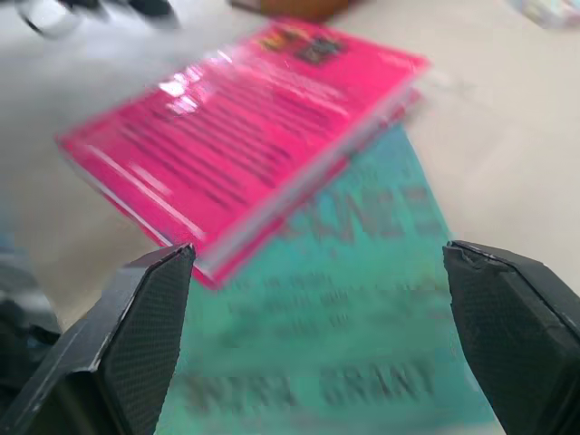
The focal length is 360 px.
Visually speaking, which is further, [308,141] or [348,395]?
[308,141]

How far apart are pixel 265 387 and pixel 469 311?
0.314ft

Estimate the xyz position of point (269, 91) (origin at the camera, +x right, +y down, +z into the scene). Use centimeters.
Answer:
(-1.1, -8.9, 25.4)

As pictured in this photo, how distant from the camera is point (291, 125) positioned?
8.97 inches

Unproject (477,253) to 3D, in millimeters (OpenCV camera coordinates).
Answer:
(45, 8, 83)

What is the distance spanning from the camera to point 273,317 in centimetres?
17.0

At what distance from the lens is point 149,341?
6.9 centimetres

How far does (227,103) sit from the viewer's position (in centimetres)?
24.9

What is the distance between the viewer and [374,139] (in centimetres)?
25.2

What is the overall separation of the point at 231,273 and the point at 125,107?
156mm

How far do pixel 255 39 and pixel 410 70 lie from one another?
0.137 m

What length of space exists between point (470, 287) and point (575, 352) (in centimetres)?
3.0

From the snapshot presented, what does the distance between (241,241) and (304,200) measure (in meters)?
0.051

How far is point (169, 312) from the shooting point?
82 millimetres

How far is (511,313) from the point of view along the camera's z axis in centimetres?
6.8

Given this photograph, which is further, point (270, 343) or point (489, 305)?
point (270, 343)

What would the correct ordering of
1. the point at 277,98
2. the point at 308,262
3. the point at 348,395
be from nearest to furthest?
1. the point at 348,395
2. the point at 308,262
3. the point at 277,98

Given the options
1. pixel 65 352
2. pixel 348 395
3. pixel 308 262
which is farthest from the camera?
pixel 308 262

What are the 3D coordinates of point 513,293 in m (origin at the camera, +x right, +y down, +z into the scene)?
(0.044, 0.015, 0.068)

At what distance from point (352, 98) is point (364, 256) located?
0.376ft

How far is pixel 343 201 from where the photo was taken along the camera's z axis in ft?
0.710

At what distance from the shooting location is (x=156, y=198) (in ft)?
0.643
